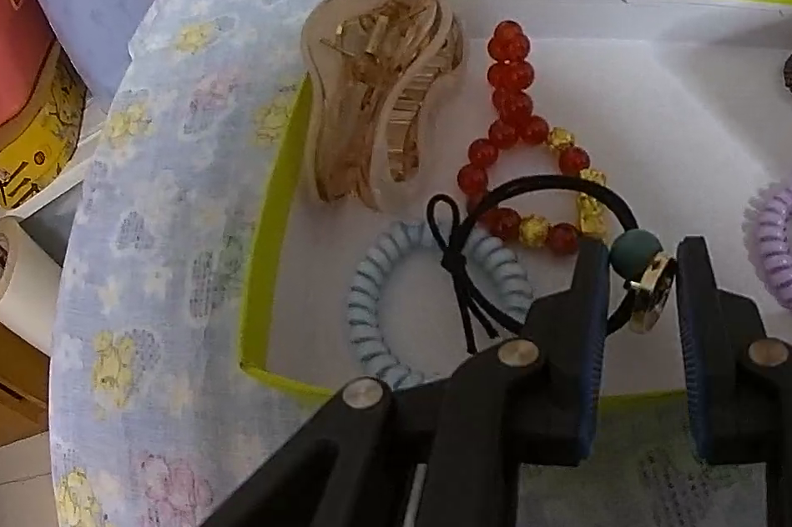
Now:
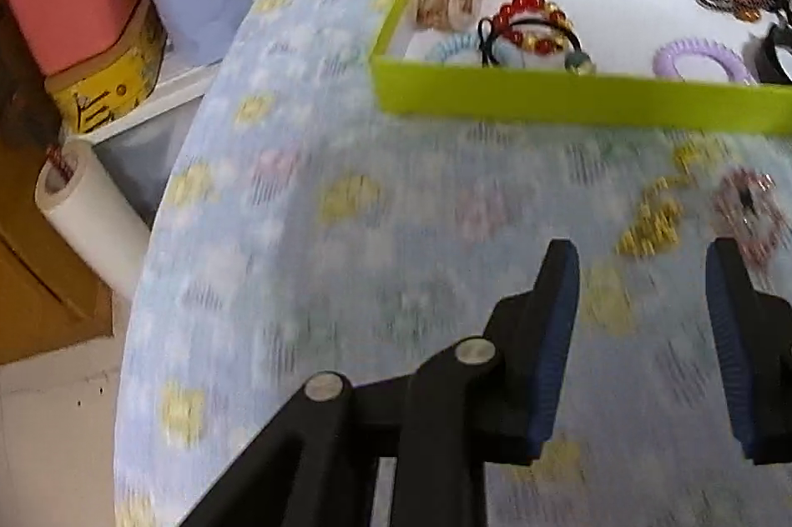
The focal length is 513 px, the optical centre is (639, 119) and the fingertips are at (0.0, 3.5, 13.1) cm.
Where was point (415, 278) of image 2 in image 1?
out of view
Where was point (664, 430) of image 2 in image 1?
out of view
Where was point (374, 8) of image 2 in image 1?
[259, 140]
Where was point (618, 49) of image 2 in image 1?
[686, 215]
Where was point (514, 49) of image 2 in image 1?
[506, 251]
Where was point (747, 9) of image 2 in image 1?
out of view
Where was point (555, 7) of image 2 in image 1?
[569, 140]
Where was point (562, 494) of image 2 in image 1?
out of view
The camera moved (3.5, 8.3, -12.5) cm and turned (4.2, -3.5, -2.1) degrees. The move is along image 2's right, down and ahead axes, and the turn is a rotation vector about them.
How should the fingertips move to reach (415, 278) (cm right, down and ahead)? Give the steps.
Same point in image 1: out of view, so can't triangulate
Depth by eye ≈ 16.9 cm
Right of the camera ≈ -8.2 cm
Down from the camera ≈ 5.8 cm
Offset = (right, down, depth) - fingertips = (-8.2, 5.8, 16.9) - (0.0, 3.5, 13.1) = (-8.2, 2.3, 3.8) cm
Would closing now pinch that exact spot? no
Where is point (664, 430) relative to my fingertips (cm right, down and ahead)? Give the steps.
Same point in image 1: out of view, so can't triangulate
Depth by eye ≈ 14.5 cm
Right of the camera ≈ 0.8 cm
Down from the camera ≈ 10.1 cm
Offset = (right, down, depth) - fingertips = (0.8, 10.1, 14.5) - (0.0, 3.5, 13.1) = (0.8, 6.6, 1.4) cm
Would closing now pinch that exact spot? no
